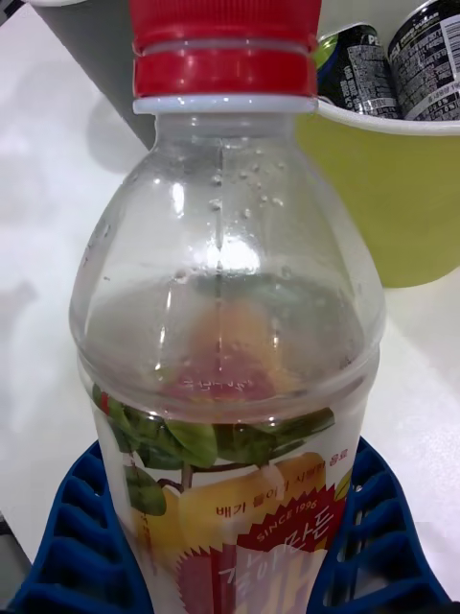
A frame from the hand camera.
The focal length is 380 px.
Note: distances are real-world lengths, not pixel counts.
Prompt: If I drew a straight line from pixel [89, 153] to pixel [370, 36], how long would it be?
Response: Around 44.1 cm.

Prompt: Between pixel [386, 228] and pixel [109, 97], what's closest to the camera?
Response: Pixel [386, 228].

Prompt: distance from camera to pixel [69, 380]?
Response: Around 41.7 cm.

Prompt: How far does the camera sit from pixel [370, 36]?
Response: Around 23.2 cm.

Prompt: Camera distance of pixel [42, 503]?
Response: Around 36.9 cm.

